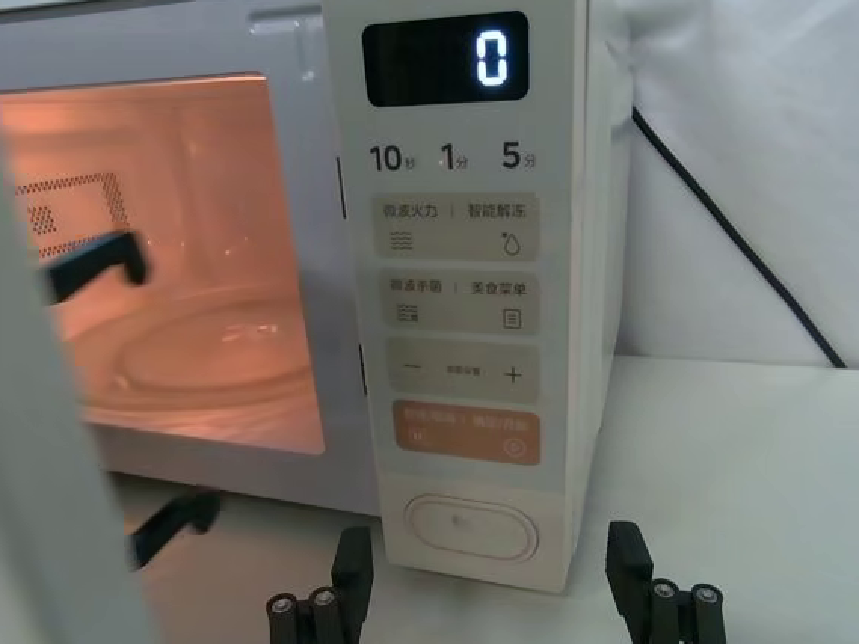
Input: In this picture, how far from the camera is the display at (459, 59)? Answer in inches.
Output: The camera is 7.0 inches from the display at (459, 59).
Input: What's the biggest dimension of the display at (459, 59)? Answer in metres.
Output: About 0.052 metres.
